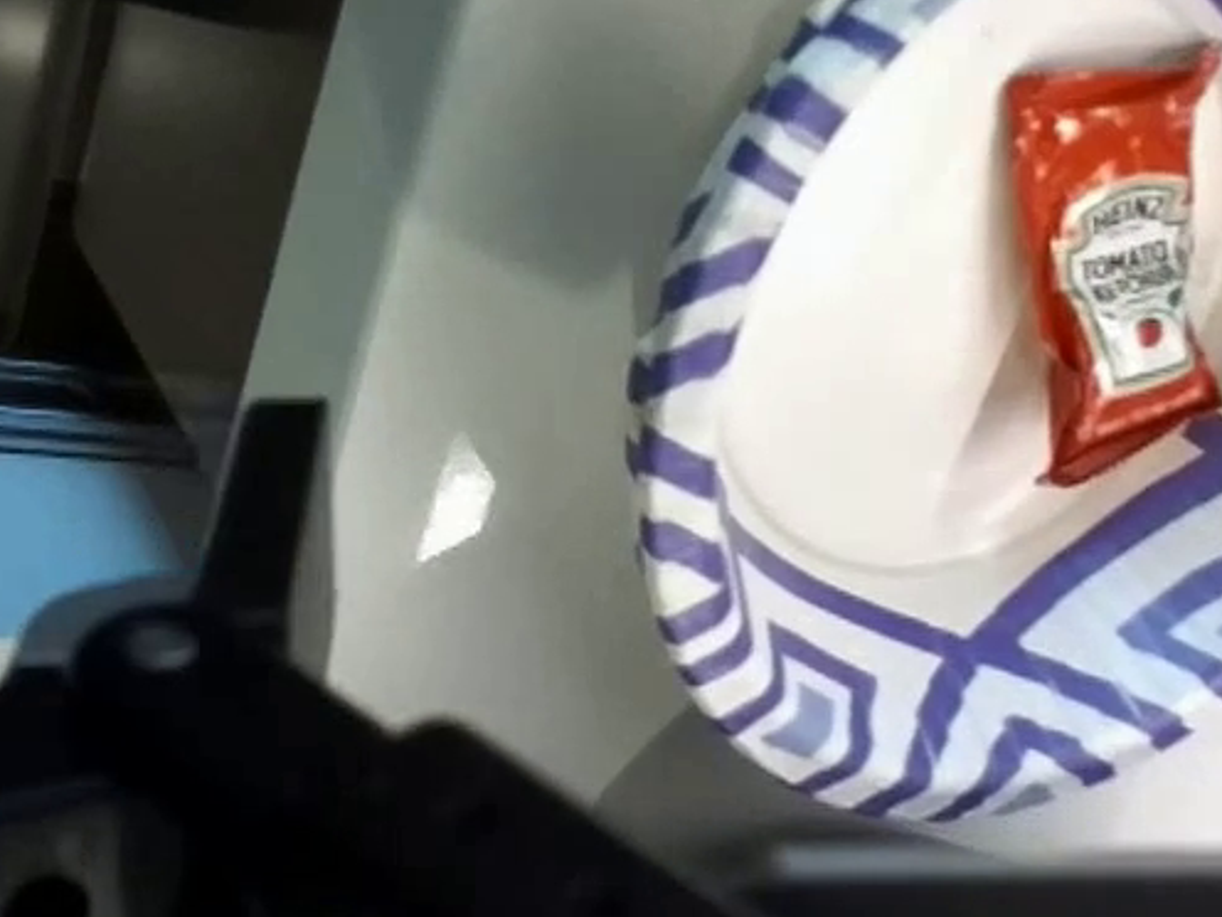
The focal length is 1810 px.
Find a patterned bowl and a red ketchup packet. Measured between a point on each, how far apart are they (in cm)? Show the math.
Patterned bowl: at (939, 691), depth ≈ 26.7 cm
Red ketchup packet: at (1095, 124), depth ≈ 26.5 cm
Difference across the image ≈ 8.7 cm
Depth difference = 26.7 − 26.5 = 0.2 cm
Distance = √(difference across the image² + depth difference²) = √(8.7² + 0.2²) = 8.7 cm
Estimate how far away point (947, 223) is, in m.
0.26
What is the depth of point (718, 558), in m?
0.23
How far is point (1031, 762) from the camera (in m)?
0.27
